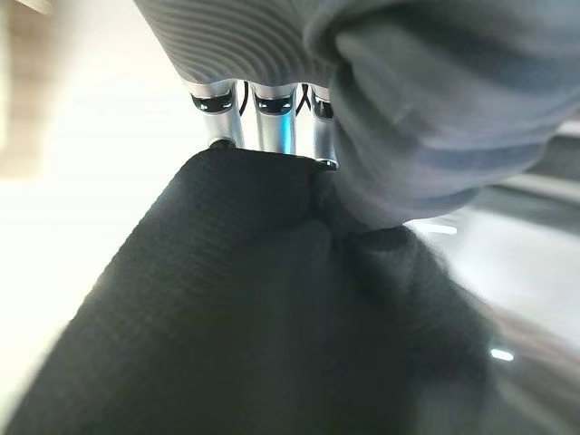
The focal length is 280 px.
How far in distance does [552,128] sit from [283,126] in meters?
0.10

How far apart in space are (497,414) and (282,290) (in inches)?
3.12

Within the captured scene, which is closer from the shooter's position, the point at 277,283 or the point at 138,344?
the point at 138,344

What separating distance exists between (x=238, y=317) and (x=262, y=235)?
0.074ft

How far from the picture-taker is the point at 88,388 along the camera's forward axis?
4.2 centimetres

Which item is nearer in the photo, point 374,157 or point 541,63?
point 541,63

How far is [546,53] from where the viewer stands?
1.51 inches

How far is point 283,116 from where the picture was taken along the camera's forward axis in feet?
0.40

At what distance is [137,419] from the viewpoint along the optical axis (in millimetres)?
46

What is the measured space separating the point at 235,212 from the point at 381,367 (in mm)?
50

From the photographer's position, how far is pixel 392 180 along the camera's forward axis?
0.206 feet

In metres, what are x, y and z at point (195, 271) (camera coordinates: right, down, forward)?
(-0.022, 0.008, 0.062)

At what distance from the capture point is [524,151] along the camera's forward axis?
50 millimetres

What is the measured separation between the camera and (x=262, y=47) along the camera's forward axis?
0.200 ft

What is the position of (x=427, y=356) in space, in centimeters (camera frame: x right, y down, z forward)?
(2.9, 2.7, 6.2)

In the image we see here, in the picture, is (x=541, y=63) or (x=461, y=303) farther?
(x=461, y=303)

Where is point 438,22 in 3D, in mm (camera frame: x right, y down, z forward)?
(20, -30, 39)

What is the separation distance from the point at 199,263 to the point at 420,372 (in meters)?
0.05

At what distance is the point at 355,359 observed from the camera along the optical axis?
0.202 feet

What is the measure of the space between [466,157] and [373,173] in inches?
0.71

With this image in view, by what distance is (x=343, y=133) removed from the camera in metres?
0.07
